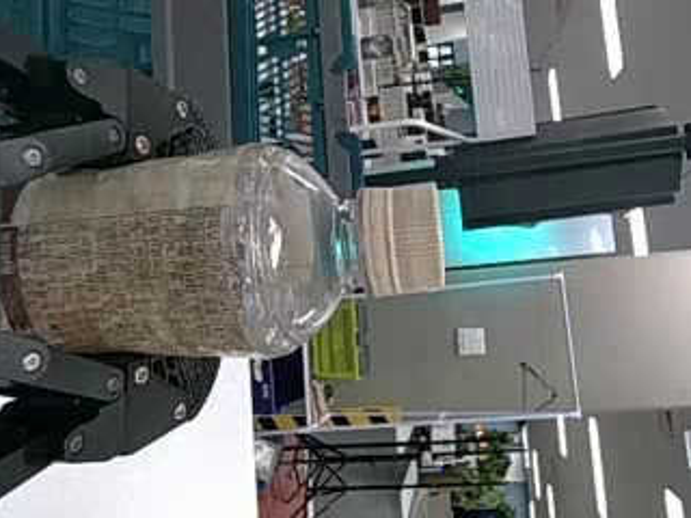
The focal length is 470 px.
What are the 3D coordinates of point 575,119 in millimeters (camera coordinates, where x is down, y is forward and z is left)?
(-479, 1532, -789)

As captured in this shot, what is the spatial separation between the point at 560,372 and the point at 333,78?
1.92m

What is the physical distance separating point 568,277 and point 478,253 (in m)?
0.43

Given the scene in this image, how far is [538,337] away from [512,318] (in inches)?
5.70

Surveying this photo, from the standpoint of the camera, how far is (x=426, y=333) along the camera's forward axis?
222.0 centimetres

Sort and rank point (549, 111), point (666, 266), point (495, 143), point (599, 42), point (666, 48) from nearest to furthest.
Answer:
point (495, 143) → point (666, 266) → point (666, 48) → point (599, 42) → point (549, 111)

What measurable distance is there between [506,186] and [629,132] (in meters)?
0.42

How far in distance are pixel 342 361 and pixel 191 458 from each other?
4.463 feet

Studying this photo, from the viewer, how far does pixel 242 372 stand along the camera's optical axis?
2.552 ft

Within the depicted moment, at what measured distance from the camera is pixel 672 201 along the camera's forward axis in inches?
57.16

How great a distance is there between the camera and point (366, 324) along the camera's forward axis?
7.190ft

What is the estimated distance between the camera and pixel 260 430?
231.1 cm

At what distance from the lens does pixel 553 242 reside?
2159 millimetres

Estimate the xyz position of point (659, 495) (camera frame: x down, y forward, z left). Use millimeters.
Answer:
(1579, 2913, -2090)

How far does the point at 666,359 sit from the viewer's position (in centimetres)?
193.1

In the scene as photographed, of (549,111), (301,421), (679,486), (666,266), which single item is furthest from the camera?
(549,111)

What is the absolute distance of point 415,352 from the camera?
7.300 feet

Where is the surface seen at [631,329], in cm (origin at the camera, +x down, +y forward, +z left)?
(31.6, 197.8, -128.2)

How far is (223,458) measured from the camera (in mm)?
712

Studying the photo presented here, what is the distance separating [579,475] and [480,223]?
314.2 centimetres

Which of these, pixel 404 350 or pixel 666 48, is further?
pixel 666 48

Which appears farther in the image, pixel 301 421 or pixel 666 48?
pixel 666 48

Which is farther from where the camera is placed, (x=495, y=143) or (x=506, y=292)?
(x=506, y=292)
